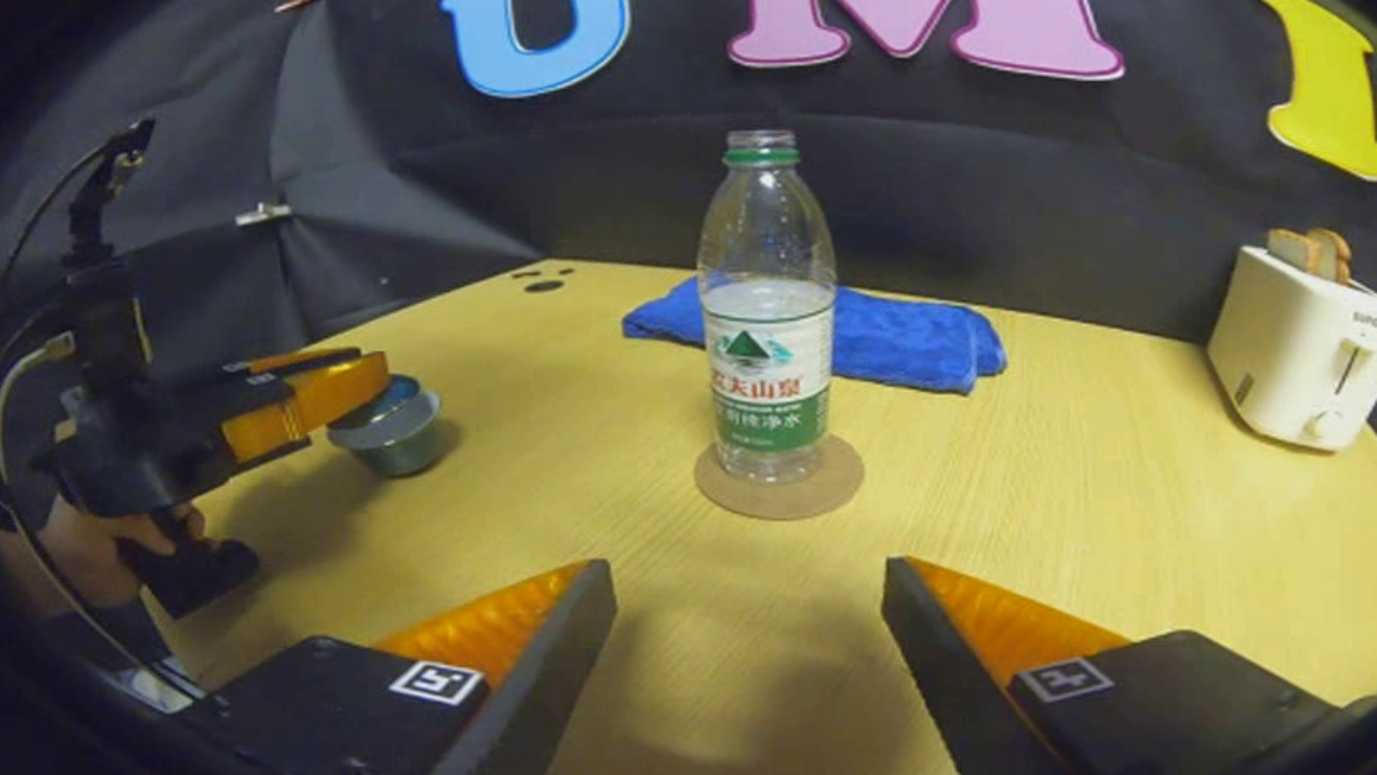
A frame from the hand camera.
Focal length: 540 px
Query: Before I pick it up, is the bottle wider than 10 centimetres?
Result: no
Query: between the blue towel and the bottle which is further from camera
Result: the blue towel
